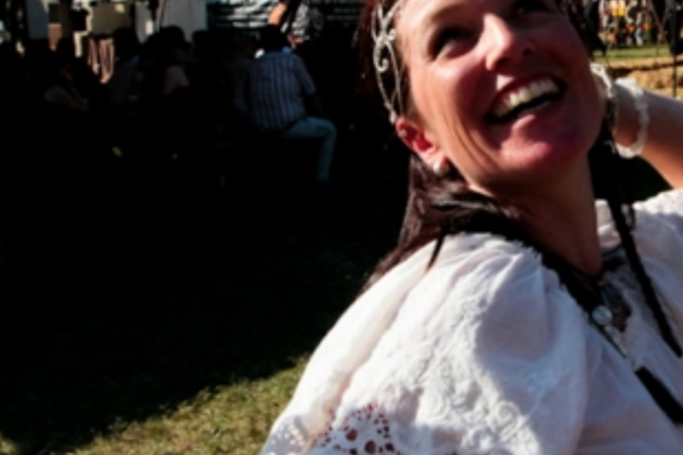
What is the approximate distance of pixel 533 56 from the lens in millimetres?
1345

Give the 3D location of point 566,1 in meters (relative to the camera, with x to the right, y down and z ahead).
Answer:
(0.32, -0.32, 1.55)

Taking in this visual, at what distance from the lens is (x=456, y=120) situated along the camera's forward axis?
53.9 inches

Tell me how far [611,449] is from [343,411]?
0.31m

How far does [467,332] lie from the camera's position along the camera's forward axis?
1.18 metres

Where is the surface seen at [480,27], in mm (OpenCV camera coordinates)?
(175, -253, 1381)

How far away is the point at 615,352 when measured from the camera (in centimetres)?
131

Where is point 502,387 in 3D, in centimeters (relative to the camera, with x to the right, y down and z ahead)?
(17, 17, 117)

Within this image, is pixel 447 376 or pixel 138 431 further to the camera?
pixel 138 431

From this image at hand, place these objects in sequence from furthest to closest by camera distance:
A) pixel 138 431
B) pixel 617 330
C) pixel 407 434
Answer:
pixel 138 431 > pixel 617 330 > pixel 407 434

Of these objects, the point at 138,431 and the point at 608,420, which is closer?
the point at 608,420

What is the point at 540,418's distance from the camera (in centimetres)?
116

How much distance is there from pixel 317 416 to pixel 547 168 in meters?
0.39

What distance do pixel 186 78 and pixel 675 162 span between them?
8341 millimetres

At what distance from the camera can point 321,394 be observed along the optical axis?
1.26 meters

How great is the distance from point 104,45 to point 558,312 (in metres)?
20.7

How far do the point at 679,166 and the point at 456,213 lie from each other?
0.60m

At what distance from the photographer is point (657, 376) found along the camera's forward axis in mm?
1356

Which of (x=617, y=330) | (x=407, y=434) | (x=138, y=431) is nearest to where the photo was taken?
(x=407, y=434)

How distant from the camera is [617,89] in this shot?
167 centimetres

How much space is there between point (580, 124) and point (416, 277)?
287mm

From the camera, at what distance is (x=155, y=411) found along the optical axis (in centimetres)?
479
